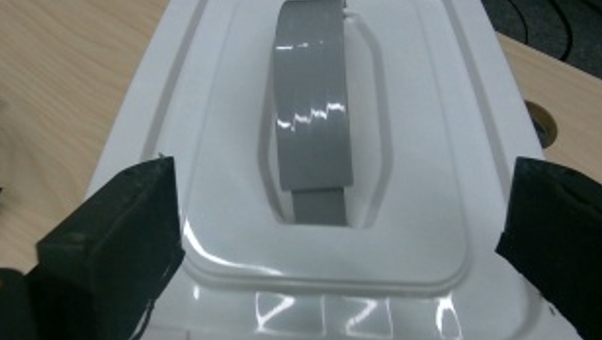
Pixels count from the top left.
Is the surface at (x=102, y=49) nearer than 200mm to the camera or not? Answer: No.
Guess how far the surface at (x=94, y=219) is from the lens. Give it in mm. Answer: Approx. 70mm.
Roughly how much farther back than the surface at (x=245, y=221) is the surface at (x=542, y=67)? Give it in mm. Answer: Approx. 194mm.
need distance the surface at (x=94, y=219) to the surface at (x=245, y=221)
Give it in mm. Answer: Approx. 116mm.
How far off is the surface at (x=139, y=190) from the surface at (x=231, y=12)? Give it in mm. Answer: Approx. 190mm.
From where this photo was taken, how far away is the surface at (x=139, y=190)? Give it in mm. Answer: Approx. 79mm.
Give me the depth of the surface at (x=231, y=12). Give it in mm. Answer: Approx. 243mm.
